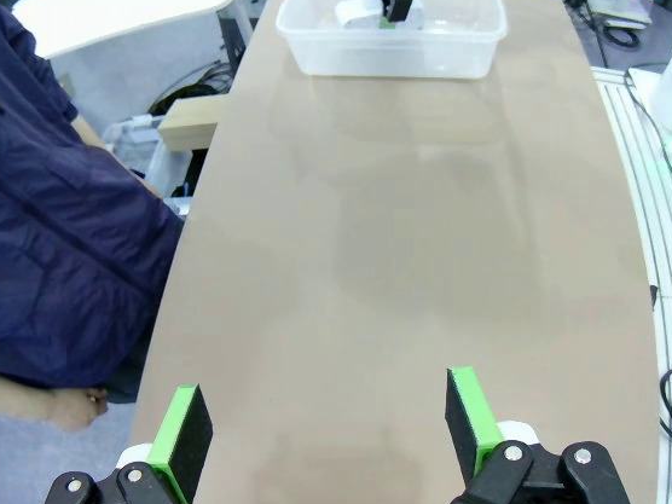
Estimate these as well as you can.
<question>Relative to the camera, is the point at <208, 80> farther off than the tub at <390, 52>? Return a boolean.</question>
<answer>True</answer>
